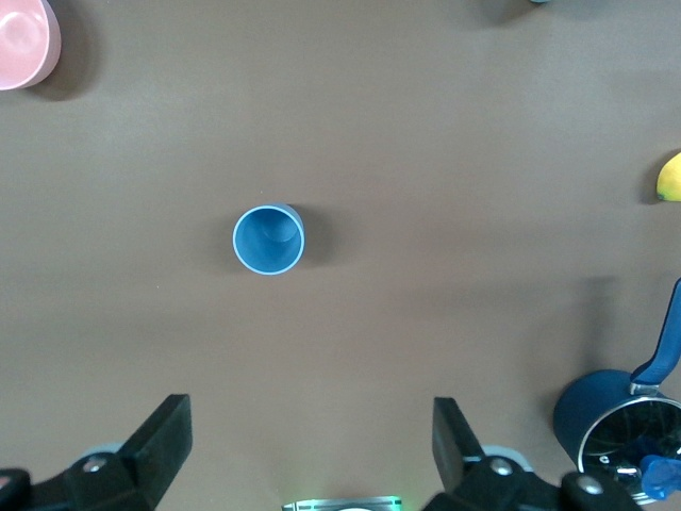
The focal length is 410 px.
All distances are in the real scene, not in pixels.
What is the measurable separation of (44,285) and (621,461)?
2.791ft

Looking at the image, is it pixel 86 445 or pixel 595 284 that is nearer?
pixel 595 284

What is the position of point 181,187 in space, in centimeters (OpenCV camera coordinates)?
(-21.6, -9.2, 54.7)

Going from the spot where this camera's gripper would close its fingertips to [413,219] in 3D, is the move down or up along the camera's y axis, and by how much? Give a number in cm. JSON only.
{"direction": "up", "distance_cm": 11.0}

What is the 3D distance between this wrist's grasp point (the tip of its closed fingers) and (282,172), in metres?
0.422

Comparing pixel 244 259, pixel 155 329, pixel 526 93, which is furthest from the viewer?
pixel 155 329

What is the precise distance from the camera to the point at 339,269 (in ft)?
1.896

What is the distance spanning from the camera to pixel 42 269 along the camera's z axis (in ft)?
1.886

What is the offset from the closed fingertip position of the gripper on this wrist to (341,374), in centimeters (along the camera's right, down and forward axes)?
(0.8, 11.6, 45.6)

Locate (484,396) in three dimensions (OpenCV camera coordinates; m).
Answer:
(0.218, 0.215, 0.631)

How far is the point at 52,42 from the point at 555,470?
92.3 centimetres

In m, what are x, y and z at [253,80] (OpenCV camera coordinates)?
(-0.112, -0.221, 0.513)

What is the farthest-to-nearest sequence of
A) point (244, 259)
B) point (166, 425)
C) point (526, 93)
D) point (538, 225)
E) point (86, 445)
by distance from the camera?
1. point (86, 445)
2. point (538, 225)
3. point (526, 93)
4. point (244, 259)
5. point (166, 425)

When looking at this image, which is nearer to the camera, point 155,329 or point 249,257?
point 249,257

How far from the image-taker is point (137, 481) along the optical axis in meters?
0.113

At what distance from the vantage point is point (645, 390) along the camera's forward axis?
1.824 ft

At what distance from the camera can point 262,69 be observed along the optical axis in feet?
1.674

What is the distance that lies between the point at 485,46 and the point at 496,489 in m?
0.534

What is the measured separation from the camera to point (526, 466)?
666mm

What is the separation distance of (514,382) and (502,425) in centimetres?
7.6

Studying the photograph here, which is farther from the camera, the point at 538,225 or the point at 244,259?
the point at 538,225

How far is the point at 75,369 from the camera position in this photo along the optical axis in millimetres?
616

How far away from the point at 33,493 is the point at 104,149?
0.531 metres

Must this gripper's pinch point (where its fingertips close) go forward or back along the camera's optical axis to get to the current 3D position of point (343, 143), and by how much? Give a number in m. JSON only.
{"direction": "forward", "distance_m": 0.370}

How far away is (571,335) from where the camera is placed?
0.606 metres

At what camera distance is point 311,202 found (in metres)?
0.554
